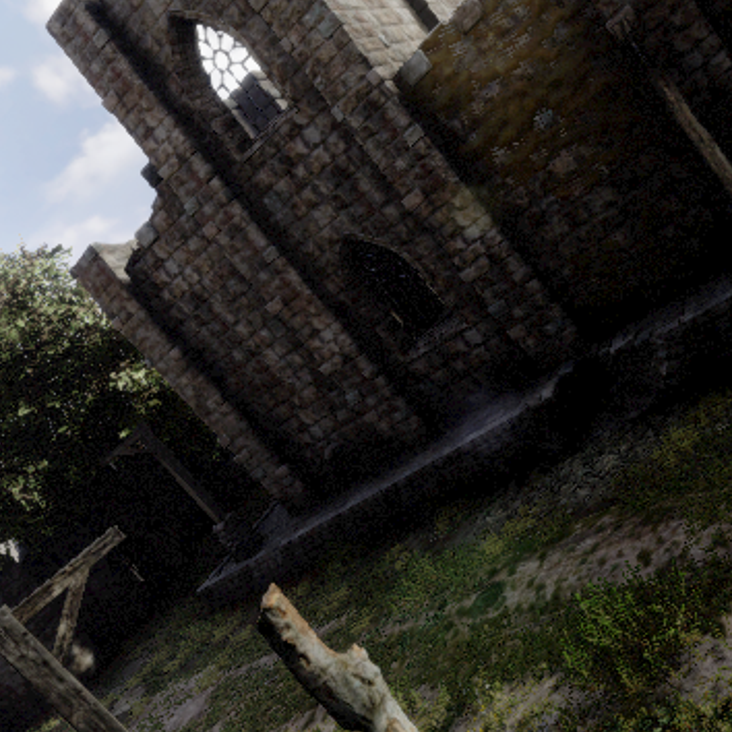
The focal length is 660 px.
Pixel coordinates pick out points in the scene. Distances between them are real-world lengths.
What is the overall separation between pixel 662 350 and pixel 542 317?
9.67 ft

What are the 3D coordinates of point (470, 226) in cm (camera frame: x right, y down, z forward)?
(222, -296, 1341)

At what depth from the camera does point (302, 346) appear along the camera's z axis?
56.9ft

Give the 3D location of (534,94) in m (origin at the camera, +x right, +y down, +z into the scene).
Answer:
(3.24, -5.24, 11.87)

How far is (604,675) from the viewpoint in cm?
745

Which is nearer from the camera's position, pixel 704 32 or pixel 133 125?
pixel 704 32

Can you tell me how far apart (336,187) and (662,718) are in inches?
458

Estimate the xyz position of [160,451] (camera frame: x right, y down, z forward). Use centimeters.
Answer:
(-555, 225, 2024)

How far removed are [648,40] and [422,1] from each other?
797 centimetres

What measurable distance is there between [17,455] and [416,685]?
1583 cm

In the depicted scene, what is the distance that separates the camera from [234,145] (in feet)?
50.8

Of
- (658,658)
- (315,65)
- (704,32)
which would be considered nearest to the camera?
(658,658)

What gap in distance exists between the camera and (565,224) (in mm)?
12808

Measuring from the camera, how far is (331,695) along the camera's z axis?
551 centimetres

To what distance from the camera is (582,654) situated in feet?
25.0

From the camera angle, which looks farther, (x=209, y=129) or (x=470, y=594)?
(x=209, y=129)

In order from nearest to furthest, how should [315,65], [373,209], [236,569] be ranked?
[315,65] < [373,209] < [236,569]

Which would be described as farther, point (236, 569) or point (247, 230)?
point (236, 569)

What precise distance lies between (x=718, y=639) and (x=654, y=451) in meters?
4.12

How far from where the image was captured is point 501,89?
12133mm

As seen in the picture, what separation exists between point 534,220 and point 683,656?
864 centimetres

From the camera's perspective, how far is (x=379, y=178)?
14163 mm

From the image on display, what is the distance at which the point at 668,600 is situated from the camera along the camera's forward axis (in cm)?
774
